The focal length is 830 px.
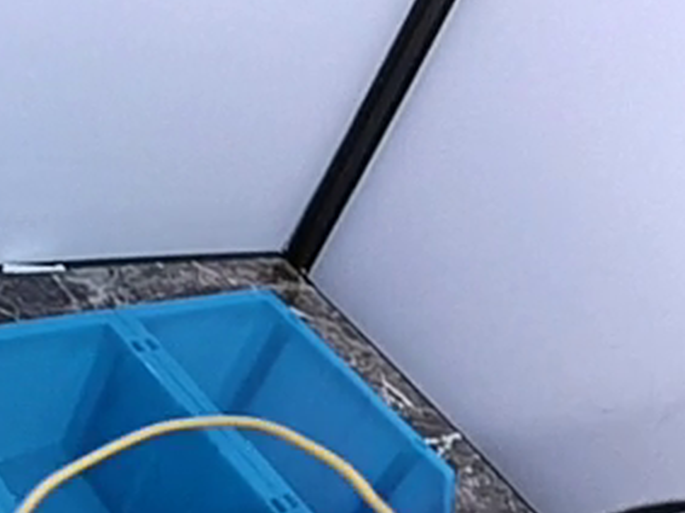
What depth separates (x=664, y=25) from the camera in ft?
2.509

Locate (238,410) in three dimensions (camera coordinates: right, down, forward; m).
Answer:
(-0.081, 0.121, 0.642)

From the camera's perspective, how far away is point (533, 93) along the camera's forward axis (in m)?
0.860

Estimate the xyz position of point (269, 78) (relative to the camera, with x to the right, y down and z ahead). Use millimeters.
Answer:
(-69, -180, 830)

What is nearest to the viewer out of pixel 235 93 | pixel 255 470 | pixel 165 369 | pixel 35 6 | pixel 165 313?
pixel 255 470

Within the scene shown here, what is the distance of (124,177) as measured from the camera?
77.1cm

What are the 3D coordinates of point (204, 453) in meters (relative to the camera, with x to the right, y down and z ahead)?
(-0.077, 0.111, 0.456)

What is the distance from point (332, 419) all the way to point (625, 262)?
1.228ft

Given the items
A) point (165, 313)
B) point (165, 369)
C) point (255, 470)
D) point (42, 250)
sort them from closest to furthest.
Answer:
point (255, 470), point (165, 369), point (165, 313), point (42, 250)

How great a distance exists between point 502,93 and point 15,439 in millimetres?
620

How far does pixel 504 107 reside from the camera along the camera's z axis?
34.66 inches

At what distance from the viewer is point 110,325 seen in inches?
19.56

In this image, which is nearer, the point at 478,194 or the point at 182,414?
the point at 182,414

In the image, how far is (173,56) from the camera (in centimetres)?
72.6

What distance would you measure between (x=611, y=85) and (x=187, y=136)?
0.425 meters

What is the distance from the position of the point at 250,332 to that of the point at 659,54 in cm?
48.6

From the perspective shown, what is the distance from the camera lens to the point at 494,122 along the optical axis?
889 mm

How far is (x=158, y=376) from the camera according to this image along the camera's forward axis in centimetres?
47.9

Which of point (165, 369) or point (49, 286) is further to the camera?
point (49, 286)

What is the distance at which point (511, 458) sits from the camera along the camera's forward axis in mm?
878

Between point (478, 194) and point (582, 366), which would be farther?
point (478, 194)

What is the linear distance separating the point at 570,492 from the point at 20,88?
660mm

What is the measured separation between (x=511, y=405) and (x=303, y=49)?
43.0 centimetres
